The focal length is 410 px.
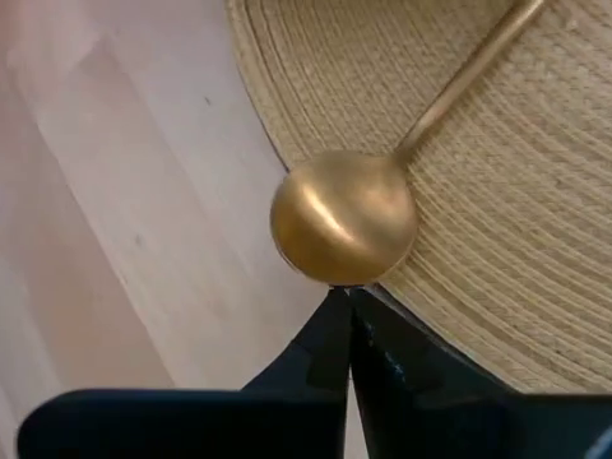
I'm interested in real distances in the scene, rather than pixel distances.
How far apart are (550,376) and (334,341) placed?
0.232 feet

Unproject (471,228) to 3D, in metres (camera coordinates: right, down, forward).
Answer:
(0.046, 0.000, 0.115)

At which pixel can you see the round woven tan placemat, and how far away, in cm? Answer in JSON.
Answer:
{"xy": [559, 218], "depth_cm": 10.8}

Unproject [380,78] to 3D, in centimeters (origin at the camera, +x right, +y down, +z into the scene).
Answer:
(2.2, -4.5, 12.4)

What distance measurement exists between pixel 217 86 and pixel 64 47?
0.077 m

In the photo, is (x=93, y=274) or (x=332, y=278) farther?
(x=93, y=274)

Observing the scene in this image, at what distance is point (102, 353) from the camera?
0.522 feet

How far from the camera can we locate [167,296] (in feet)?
0.492

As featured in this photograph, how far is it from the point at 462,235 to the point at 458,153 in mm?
23

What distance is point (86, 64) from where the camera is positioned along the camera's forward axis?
0.166 metres

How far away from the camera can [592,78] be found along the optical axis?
106 millimetres

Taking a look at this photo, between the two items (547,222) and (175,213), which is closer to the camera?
(547,222)

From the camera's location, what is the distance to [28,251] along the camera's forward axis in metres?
0.174

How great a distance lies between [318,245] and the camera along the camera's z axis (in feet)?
0.345

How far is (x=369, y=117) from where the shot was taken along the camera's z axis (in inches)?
4.93

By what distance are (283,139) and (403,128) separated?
0.038m

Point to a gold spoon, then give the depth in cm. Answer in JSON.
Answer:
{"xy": [344, 219], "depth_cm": 10.4}

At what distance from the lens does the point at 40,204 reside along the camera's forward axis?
172 mm

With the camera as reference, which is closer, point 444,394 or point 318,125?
point 444,394
